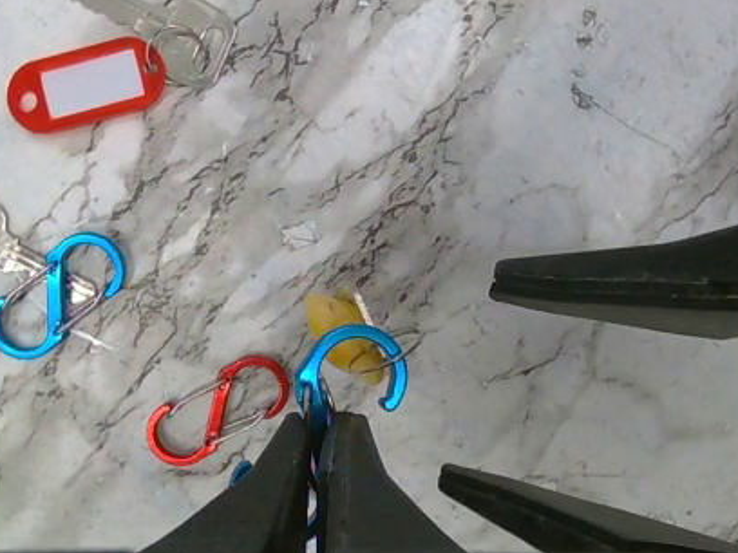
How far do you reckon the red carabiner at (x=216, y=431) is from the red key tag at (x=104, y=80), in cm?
Just about 11.4 centimetres.
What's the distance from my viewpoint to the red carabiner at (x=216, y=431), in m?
About 0.235 metres from the camera.
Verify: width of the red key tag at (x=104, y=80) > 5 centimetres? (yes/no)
No.
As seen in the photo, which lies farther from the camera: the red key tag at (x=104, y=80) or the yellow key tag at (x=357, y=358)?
The red key tag, by depth.
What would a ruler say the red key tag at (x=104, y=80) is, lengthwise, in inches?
1.9 inches.
